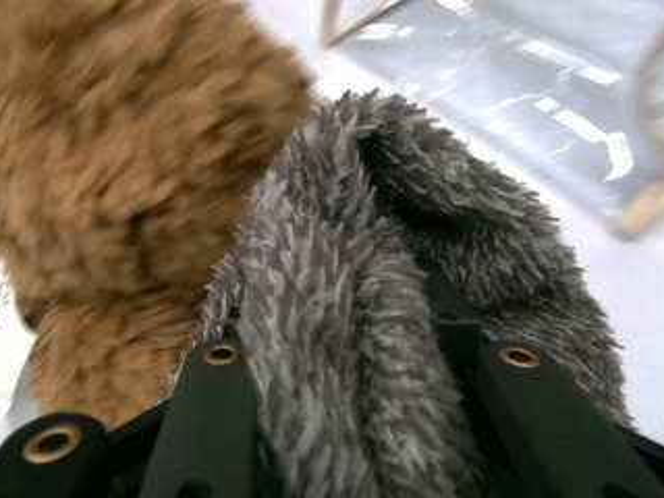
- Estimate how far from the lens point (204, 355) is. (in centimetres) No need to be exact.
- 7 centimetres.
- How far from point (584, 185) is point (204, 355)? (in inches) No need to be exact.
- 9 inches.
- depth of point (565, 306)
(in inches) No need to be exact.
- 4 inches.
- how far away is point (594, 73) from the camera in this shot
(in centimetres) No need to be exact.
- 28 centimetres.
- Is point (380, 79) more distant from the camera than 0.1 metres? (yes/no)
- Yes.
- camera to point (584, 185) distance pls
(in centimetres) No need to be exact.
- 24 centimetres.
